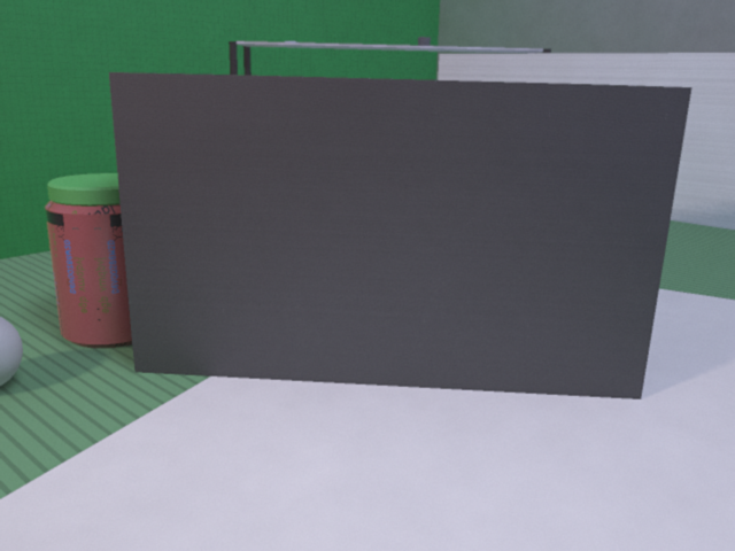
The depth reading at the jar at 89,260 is 51 centimeters.
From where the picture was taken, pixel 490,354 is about 48 centimeters away.
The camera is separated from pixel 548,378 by 48 centimeters.
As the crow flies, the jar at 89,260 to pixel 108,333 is 6 centimeters.
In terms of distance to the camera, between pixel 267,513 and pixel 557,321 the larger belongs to pixel 557,321.
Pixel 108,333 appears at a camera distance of 53 centimeters.
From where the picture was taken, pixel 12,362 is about 46 centimeters away.
